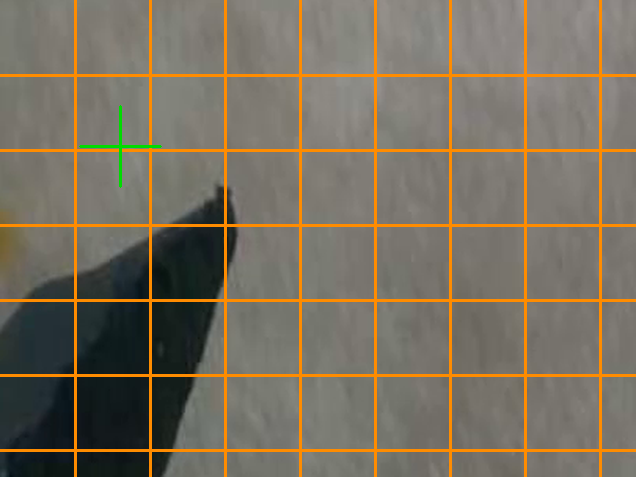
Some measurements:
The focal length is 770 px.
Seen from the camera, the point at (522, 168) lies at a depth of 18.6in.
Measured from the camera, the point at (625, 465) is 15.5in away.
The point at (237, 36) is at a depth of 22.5in.
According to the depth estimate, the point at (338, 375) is 18.2in from the camera.
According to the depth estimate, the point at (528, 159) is 18.6in from the camera.
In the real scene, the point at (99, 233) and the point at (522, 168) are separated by 10.8in, point to point.
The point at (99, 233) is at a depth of 21.1in.
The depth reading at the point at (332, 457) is 17.5in.
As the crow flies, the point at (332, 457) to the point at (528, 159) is 7.2in.
